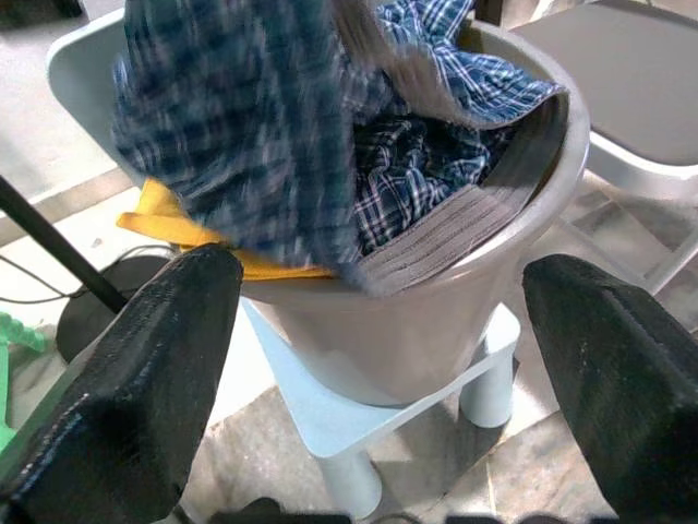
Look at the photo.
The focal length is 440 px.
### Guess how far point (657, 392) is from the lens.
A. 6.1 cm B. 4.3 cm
A. 6.1 cm

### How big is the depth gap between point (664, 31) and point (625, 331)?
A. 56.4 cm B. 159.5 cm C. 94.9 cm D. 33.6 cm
A. 56.4 cm

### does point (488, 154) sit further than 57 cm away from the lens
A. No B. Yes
A. No

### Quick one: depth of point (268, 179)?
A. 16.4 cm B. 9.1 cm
A. 16.4 cm

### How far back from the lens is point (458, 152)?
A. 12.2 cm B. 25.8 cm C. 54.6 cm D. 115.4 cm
B. 25.8 cm

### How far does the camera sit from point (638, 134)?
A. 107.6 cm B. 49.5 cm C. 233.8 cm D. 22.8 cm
B. 49.5 cm

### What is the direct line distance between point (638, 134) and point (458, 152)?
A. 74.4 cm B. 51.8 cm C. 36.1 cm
C. 36.1 cm

